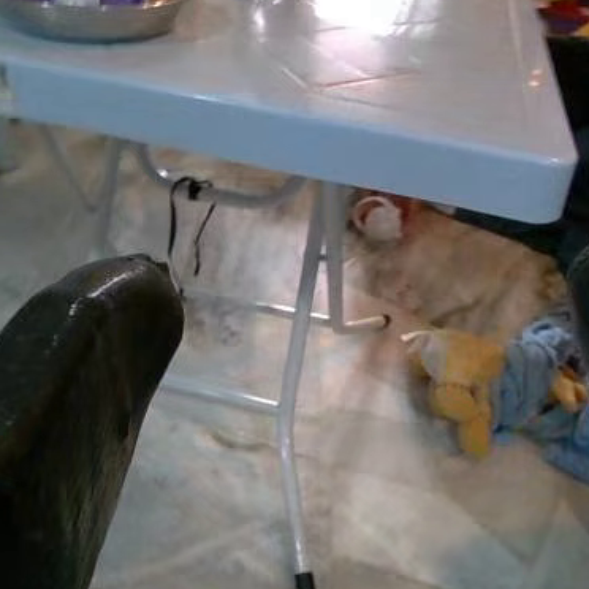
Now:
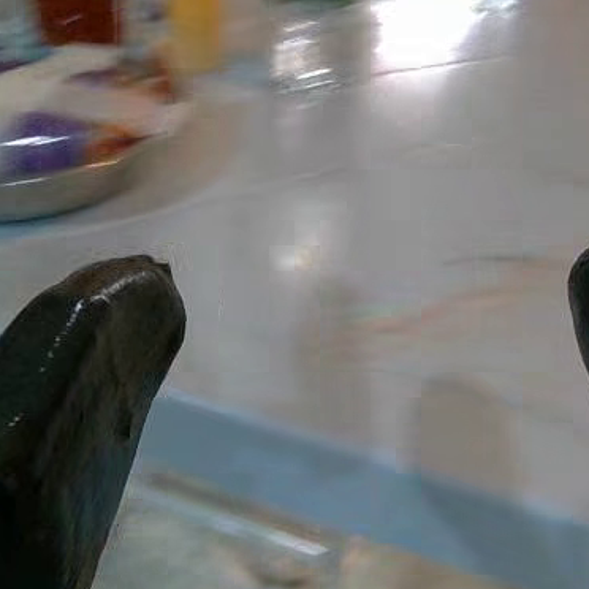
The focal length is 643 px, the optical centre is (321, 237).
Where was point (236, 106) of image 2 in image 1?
[223, 5]
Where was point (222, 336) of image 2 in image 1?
[238, 83]
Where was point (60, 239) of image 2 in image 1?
[133, 51]
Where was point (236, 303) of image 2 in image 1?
[243, 74]
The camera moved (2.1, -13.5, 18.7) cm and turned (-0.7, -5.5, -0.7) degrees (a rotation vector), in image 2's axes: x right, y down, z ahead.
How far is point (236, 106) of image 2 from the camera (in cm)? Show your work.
Match in image 1: (223, 5)
Lens distortion: small
With the camera's turn undone = (223, 5) rotated by (0.7, 5.5, 0.7) degrees = (288, -2)
Parallax in y = -2 − 106 = -108 px
Pixels from centre = -2 − 237 = -239 px
Depth = (focal length × move down − pixels from centre × move ahead) / parallax = (643 × (-13.5) − (-239) × 18.7) / (-108) = (-8680.5 − (-4469.3)) / (-108) = -4211.2 / (-108) = 39.0 cm
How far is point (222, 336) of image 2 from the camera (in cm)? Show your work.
Match in image 1: (238, 83)
Lens distortion: small
With the camera's turn undone = (238, 83) rotated by (0.7, 5.5, 0.7) degrees = (302, 75)
Parallax in y = 75 − 336 = -261 px
Pixels from centre = 75 − 237 = -162 px
Depth = (focal length × move down − pixels from centre × move ahead) / parallax = (643 × (-13.5) − (-162) × 18.7) / (-261) = (-8680.5 − (-3029.4)) / (-261) = -5651.1 / (-261) = 21.7 cm
